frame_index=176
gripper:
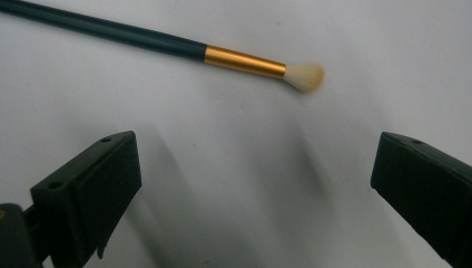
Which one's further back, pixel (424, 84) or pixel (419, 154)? pixel (424, 84)
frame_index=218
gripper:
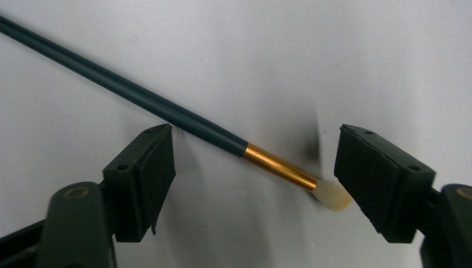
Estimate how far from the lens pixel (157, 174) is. 0.075 m
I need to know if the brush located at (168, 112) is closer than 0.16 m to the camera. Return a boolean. true
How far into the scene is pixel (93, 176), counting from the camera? 0.103 m
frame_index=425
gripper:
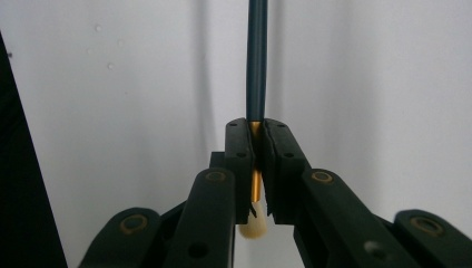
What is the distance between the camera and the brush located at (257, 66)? 0.097 m
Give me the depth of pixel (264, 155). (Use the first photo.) 0.117 m
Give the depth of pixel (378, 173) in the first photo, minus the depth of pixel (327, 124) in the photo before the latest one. -0.022 m
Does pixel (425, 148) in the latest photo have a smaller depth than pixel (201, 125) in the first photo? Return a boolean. false
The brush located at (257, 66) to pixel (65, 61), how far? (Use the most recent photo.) 0.125 m
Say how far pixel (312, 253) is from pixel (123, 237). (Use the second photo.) 0.098 m
